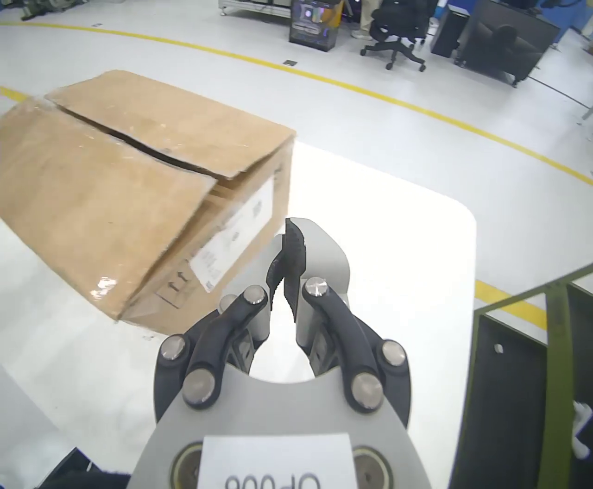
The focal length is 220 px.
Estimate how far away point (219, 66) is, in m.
1.912
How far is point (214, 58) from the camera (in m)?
1.997
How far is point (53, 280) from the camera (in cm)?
31.3
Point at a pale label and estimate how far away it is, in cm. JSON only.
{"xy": [232, 236], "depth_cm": 22.9}
